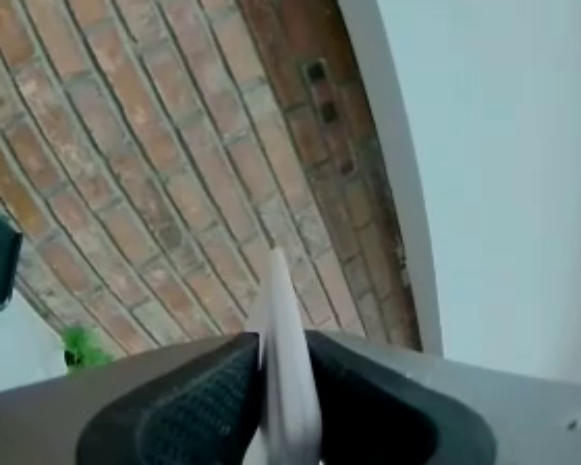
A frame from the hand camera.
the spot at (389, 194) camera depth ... 71 cm
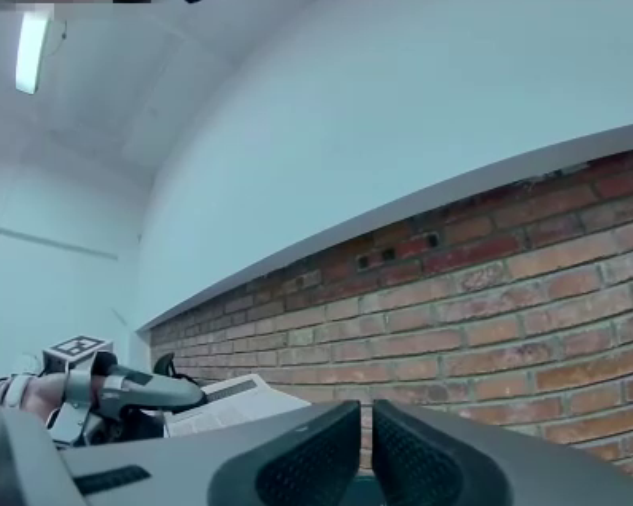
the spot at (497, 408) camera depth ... 35 cm
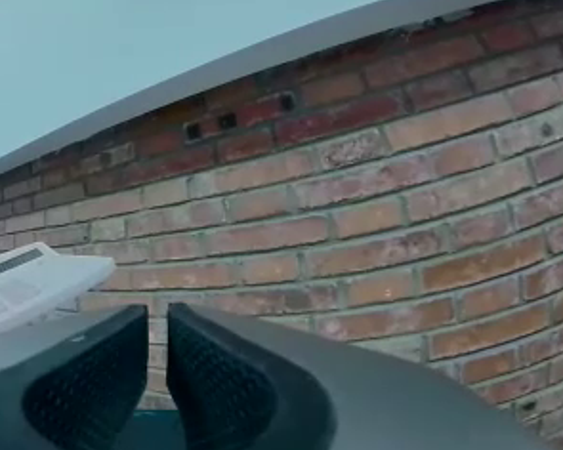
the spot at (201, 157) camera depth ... 58 cm
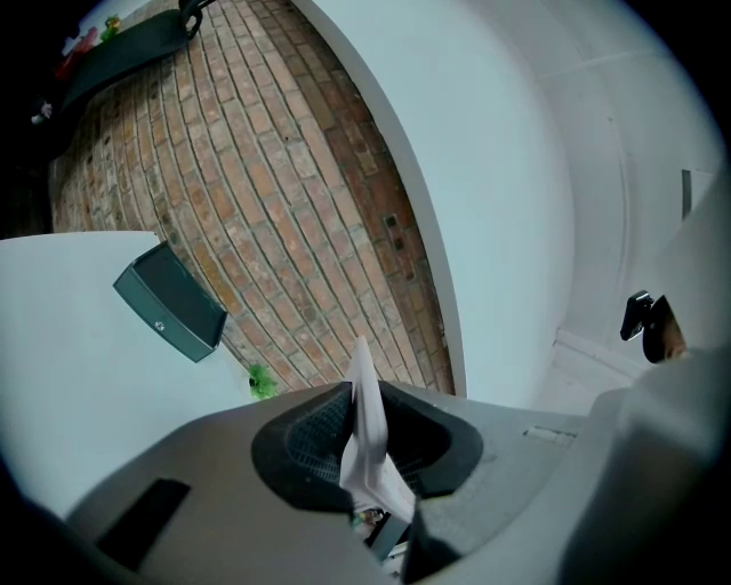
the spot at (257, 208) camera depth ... 39 cm
